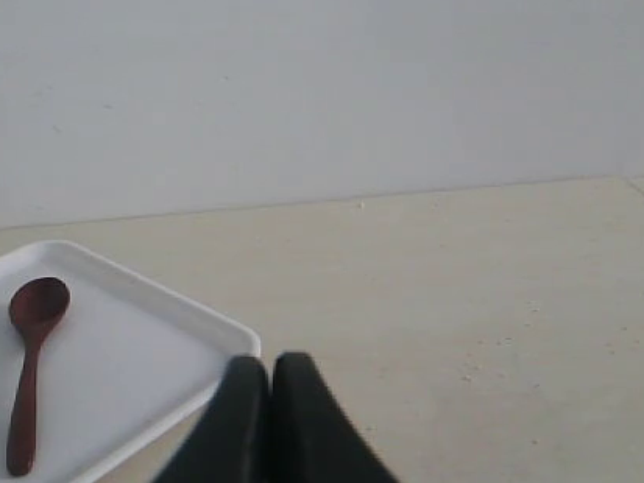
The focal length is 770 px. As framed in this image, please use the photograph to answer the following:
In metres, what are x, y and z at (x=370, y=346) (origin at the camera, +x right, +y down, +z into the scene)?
(0.031, 0.068, 0.502)

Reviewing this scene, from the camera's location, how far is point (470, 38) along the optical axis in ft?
2.11

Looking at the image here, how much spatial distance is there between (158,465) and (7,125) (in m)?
0.35

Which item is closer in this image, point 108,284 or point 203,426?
point 203,426

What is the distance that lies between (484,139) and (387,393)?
314mm

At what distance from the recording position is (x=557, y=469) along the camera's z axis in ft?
1.33

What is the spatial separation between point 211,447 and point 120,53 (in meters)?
0.57

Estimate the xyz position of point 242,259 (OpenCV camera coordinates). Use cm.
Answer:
(-6.3, 1.4, 61.0)

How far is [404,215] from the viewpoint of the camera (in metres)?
0.67

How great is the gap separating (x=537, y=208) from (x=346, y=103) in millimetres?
187

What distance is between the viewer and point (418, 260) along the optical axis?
599 millimetres

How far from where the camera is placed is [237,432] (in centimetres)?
9.2

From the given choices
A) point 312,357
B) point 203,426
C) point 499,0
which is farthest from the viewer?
point 499,0

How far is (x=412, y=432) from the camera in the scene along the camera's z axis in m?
0.43

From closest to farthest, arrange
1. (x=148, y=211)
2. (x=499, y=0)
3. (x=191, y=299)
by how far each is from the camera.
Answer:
(x=191, y=299), (x=499, y=0), (x=148, y=211)

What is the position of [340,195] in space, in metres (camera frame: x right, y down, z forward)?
(0.017, -0.042, 0.703)

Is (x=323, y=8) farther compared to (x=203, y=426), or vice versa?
(x=323, y=8)

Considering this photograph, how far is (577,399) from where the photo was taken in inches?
17.91

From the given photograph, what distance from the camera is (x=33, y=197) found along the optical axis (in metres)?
0.66

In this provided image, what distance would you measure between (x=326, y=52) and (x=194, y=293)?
228 mm

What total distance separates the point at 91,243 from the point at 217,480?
59.0 centimetres

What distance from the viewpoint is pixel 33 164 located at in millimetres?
645
